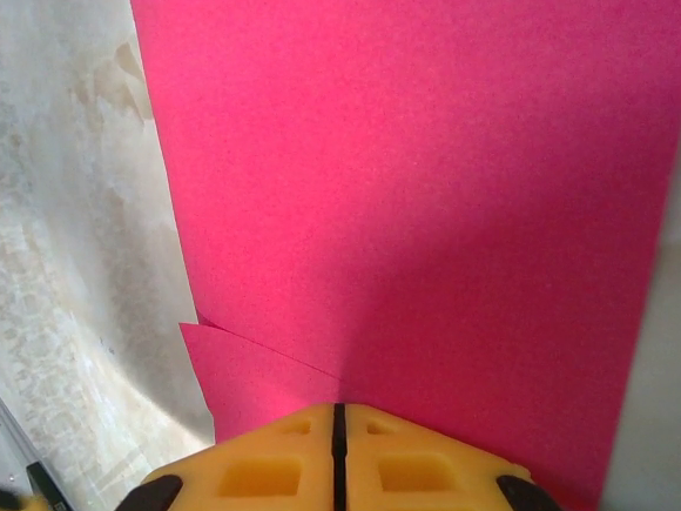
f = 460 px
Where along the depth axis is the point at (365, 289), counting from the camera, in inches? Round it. 3 inches
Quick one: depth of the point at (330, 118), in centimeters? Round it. 8 centimeters
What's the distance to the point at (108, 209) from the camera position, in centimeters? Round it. 16 centimeters
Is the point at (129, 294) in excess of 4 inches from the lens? yes
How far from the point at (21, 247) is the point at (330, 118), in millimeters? 254 millimeters
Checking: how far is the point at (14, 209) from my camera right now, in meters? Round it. 0.25 meters
